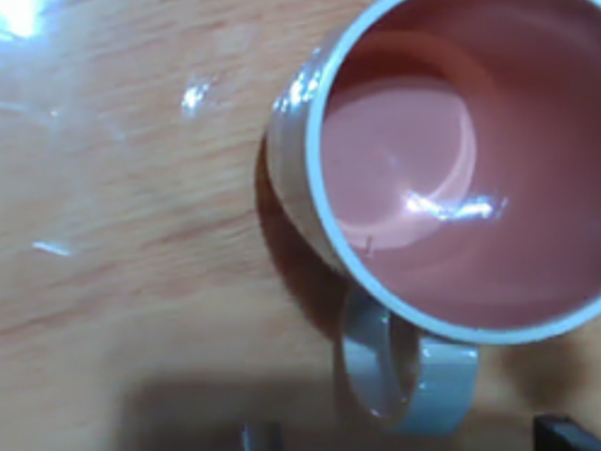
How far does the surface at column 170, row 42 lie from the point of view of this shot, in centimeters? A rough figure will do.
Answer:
32 cm
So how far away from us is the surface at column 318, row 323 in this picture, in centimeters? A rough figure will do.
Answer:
34 cm
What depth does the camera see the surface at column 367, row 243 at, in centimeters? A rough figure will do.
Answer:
33 cm
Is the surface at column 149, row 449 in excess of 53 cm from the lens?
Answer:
Nope
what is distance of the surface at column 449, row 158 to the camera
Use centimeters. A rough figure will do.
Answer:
33 cm
